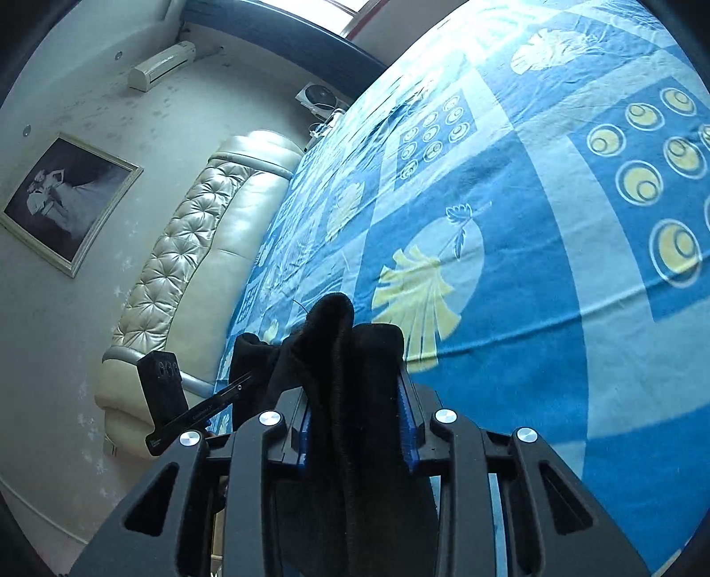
- direct distance the black pants located at (341, 337)–pixel (437, 386) (m): 0.096
- the padded cream headboard located at (199, 248) distance from pixel (379, 206) (m): 1.147
- point-to-point distance pixel (374, 214)–pixel (194, 132) (m): 2.079
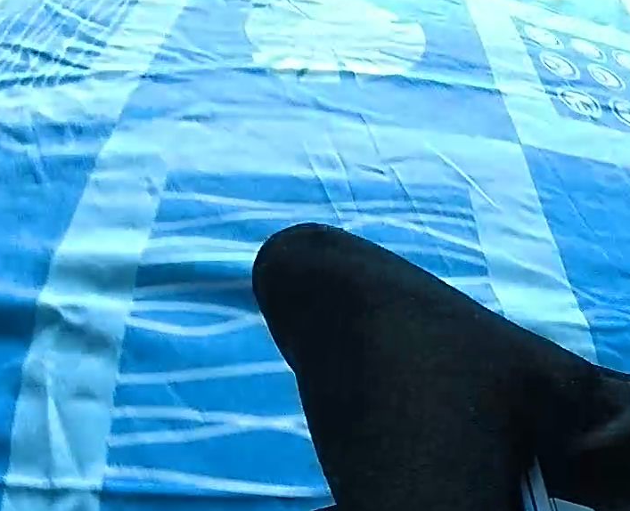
- direct distance the blue patterned bedsheet located at (184, 150)–pixel (96, 343) (m): 0.111
- pixel (469, 17) distance from pixel (626, 273) (m): 0.273
- point-to-point distance pixel (0, 496)–pixel (132, 6) (m): 0.352
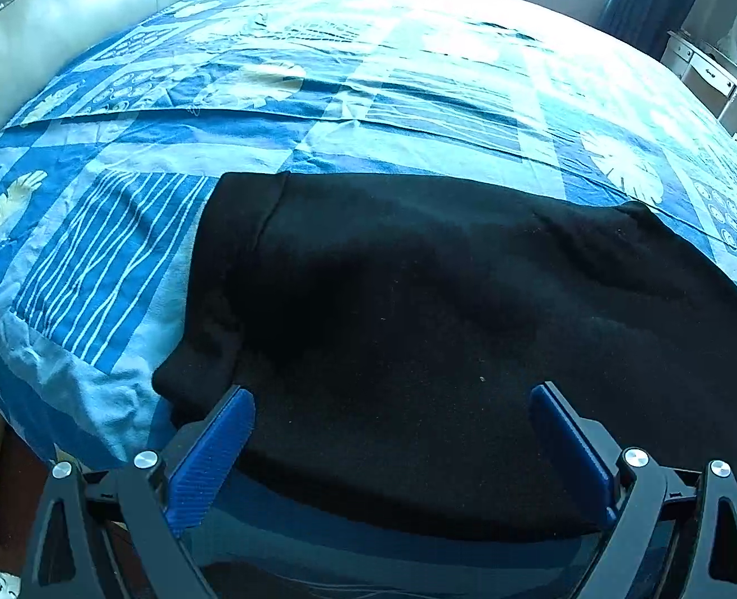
- direct distance the bedspread located at (337, 97)–the pants located at (449, 332) (m): 0.271
- pixel (140, 247) distance from pixel (151, 399) (m): 0.112
- point-to-point distance pixel (504, 570)–pixel (361, 496) (m): 0.085
